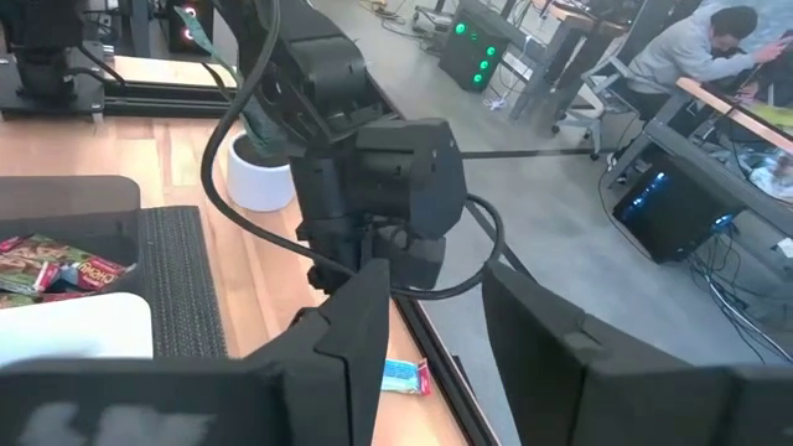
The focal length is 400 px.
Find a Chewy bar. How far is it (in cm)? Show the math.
Position in the image: (405, 376)
Endpoints: (405, 362), (405, 393)
Size in the image = 393 - 362 = 31 px
Physical size ≈ 3.2 cm
Depth = focal length * physical size / size in the image = 400 * 3.2 / 31 = 41.3 cm
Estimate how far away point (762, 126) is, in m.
2.54
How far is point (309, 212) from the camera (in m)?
0.31
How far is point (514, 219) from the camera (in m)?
2.65
